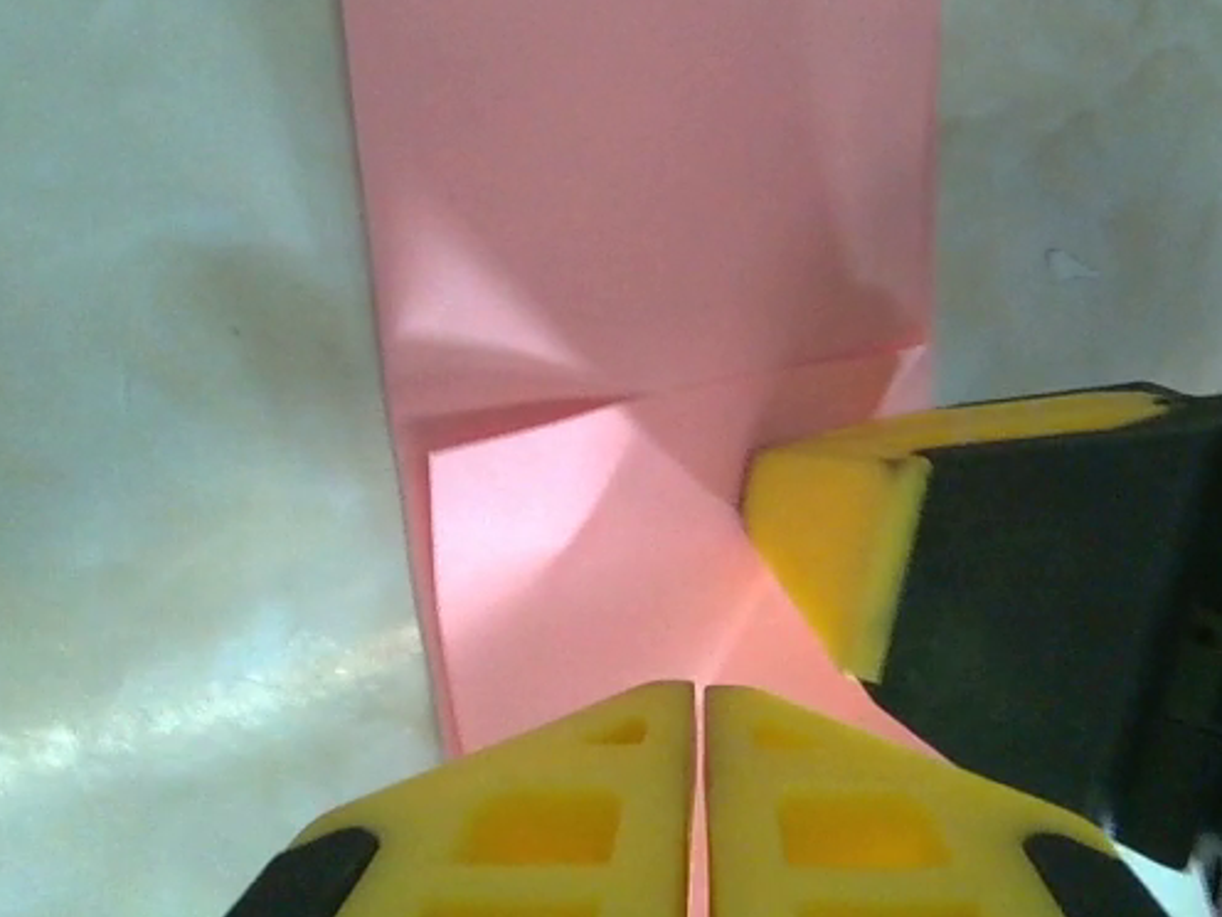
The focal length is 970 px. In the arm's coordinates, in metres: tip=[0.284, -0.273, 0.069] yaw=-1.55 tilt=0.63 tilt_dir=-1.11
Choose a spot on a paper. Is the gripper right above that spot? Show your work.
Paper: pixel (641, 6)
Where the gripper would land: (483, 549)
Gap right in the image: about 0.026 m
Gap up in the image: about 0.076 m
Image right, in the arm's axes = (cos(yaw), sin(yaw)) = (cos(-1.55), sin(-1.55)) = (0.021, -1.000)
Image up, in the arm's axes = (-sin(yaw), cos(yaw)) = (1.000, 0.021)
Move = gap right * image right + gap up * image up = 0.026 * (0.021, -1.000) + 0.076 * (1.000, 0.021) = (0.077, -0.024) m
Target = tip + move = (0.284, -0.273) + (0.077, -0.024) = (0.361, -0.297) m
Length of the move = sqrt(0.077^2 + (-0.024)^2) = 0.081 m
Lined up (within 0.02 m)? 0.081 >= 0.02, so no
